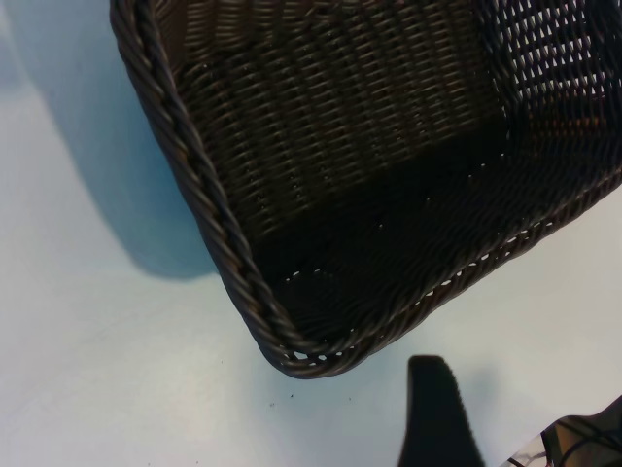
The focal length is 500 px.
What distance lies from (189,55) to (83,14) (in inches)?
1.84

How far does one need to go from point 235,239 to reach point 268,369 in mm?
109

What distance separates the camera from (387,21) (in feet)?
0.93

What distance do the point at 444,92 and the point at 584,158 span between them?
86 millimetres

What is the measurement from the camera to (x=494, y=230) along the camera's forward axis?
0.800 feet

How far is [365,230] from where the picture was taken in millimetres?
280

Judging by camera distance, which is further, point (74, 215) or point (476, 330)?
point (476, 330)

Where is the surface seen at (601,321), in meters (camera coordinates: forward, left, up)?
(0.418, -0.235, -0.084)

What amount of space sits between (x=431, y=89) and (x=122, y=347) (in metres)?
0.22

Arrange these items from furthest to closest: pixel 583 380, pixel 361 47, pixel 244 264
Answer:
1. pixel 583 380
2. pixel 361 47
3. pixel 244 264

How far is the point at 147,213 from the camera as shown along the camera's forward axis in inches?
9.33

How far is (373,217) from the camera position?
0.28 meters

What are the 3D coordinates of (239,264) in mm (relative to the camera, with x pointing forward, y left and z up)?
(191, 29, -17)

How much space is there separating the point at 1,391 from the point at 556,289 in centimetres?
36.2

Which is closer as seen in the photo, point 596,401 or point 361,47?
point 361,47

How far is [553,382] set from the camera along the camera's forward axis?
0.39 meters

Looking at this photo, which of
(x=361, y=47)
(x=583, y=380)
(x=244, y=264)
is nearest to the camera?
(x=244, y=264)

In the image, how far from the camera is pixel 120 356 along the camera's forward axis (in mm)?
233

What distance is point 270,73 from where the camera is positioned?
252 millimetres

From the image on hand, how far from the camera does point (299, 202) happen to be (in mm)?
264

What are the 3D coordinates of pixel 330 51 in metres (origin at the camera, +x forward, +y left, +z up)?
(0.267, -0.007, 0.090)

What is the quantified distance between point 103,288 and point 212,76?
0.361 feet
